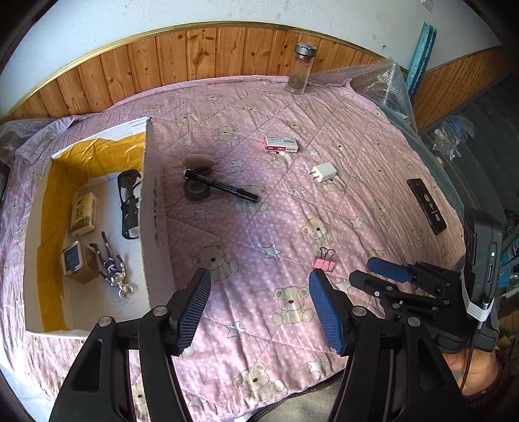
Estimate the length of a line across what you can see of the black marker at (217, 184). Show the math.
Physical size ≈ 14.0 cm
Opposite edges: (184, 172), (259, 200)
Size in the image = √((259 - 184)² + (200 - 172)²) = 80 px
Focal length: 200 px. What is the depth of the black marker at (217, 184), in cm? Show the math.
Depth = focal length × physical size / size in the image = 200 × 14.0 / 80 = 35.0 cm
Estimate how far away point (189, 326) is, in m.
0.078
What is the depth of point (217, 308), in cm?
25.2
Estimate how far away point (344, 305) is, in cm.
8.5
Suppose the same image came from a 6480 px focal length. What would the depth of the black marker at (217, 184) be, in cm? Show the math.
Depth = focal length × physical size / size in the image = 6480 × 14.0 / 80 = 1134.0 cm
